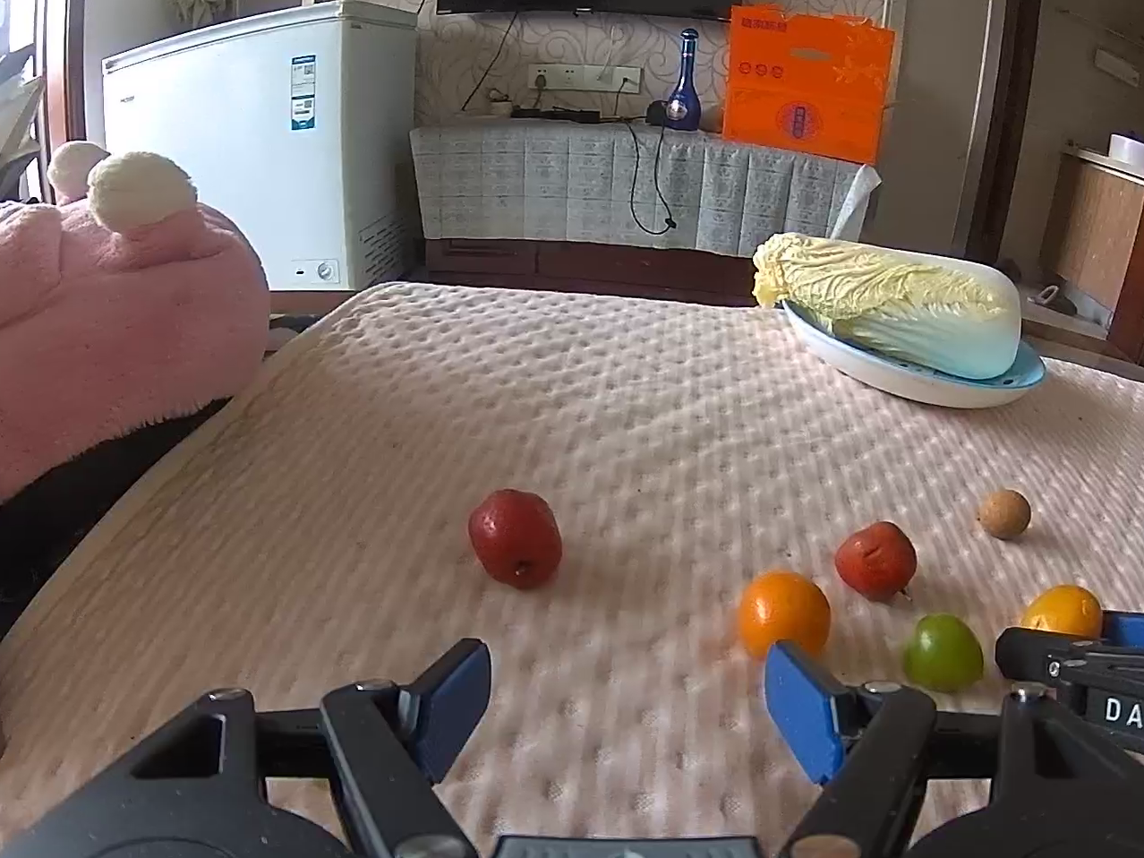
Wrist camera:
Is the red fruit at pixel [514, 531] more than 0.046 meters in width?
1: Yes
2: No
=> 2
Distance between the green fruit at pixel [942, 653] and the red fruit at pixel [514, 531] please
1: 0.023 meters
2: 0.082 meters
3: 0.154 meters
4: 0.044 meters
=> 3
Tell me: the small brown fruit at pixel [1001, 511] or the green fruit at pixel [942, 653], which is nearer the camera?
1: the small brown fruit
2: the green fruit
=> 2
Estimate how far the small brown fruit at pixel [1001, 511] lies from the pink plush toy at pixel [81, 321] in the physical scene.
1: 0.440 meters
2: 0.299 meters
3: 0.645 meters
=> 1
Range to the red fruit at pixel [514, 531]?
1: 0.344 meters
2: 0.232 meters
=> 2
